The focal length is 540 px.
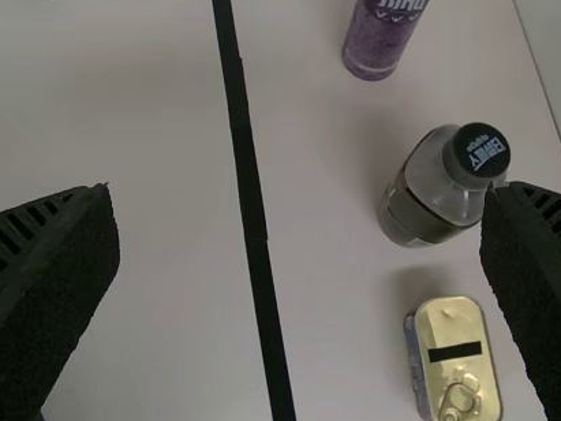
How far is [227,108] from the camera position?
497 millimetres

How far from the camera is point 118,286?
0.453 m

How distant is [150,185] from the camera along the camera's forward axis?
0.476 m

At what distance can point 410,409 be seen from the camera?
17.19 inches

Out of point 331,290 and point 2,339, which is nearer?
point 2,339

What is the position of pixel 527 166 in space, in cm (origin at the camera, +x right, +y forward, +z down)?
(24.0, 49.7, -4.2)

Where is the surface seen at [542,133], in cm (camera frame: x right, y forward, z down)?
(26.1, 50.6, -7.6)

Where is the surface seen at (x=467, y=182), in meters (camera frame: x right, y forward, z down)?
(0.117, 0.325, -0.017)

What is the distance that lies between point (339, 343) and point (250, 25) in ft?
1.018

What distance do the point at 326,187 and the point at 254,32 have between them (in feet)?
0.567

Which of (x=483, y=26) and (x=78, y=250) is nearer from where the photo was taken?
(x=78, y=250)

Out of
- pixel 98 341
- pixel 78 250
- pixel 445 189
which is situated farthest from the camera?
pixel 98 341

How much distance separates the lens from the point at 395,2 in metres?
0.389

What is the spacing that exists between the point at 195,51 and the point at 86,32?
0.337 feet

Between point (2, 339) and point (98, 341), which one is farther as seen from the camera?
point (98, 341)

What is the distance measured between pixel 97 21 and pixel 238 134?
0.177 m

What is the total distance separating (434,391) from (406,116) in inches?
9.75

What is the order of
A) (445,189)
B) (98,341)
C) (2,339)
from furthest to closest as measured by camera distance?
1. (98,341)
2. (445,189)
3. (2,339)

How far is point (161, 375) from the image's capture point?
0.437 metres

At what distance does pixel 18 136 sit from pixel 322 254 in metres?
0.282

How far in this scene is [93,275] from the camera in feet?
0.351

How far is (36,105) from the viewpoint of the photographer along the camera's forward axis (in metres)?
0.491

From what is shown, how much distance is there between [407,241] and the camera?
440 millimetres
